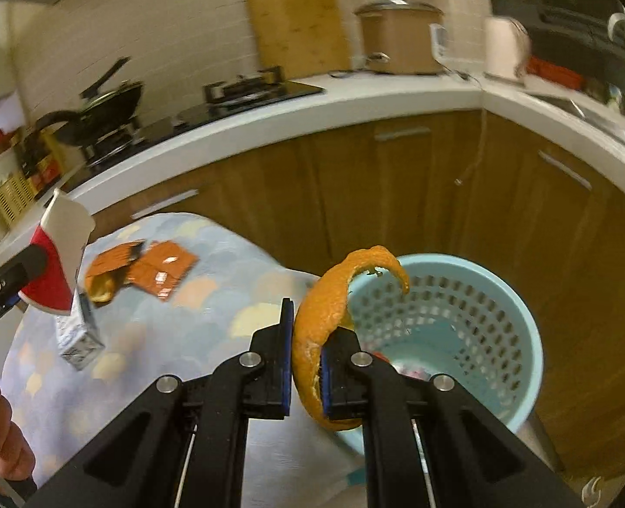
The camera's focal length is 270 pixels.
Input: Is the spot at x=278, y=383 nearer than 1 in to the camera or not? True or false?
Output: False
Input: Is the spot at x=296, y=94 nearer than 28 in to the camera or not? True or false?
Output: True
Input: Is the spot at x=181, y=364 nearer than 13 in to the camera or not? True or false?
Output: True
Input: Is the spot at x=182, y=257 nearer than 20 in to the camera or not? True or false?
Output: True
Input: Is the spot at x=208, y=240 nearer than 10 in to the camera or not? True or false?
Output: False
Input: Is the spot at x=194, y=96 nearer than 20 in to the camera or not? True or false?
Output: False
